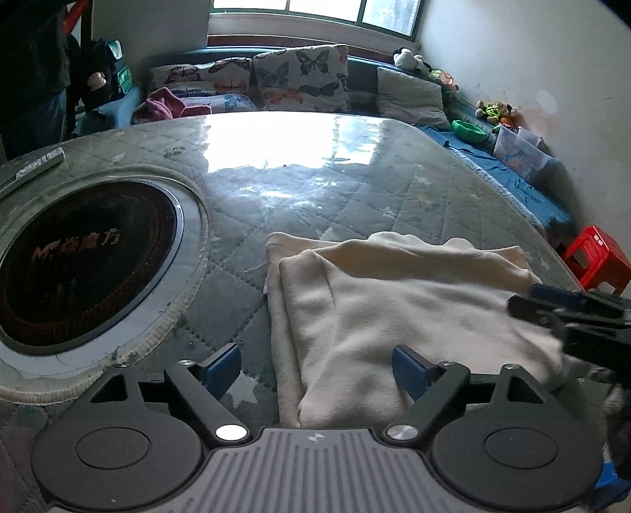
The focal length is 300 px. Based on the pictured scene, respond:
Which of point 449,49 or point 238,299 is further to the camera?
point 449,49

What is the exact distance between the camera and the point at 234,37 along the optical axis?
56.43 inches

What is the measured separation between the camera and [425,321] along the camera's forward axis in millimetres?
177

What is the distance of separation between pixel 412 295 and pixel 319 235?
0.098 metres

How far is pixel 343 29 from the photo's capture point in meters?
1.847

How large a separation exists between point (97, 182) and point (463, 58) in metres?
2.762

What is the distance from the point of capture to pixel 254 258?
216mm

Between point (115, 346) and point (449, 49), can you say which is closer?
point (115, 346)

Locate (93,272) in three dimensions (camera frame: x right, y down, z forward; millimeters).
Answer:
(-179, -4, 181)

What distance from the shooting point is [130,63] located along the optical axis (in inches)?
42.59

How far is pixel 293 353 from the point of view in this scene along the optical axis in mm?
161

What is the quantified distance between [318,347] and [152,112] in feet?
4.627

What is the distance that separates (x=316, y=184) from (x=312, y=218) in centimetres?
6.9

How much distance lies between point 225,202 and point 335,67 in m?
1.743

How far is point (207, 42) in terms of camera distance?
1264mm

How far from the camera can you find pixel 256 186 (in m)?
0.287

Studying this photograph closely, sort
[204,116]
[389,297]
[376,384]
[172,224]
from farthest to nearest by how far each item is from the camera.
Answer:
[204,116], [172,224], [389,297], [376,384]

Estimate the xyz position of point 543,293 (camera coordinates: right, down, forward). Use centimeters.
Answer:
(20.6, 1.4, 20.9)

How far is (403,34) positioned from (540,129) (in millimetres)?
1671

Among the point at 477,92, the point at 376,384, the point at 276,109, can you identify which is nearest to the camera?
the point at 376,384

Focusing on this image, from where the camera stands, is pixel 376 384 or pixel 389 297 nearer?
pixel 376 384

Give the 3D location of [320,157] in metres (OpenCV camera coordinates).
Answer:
(0.003, -0.160, 0.366)

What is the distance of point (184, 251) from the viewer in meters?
0.212
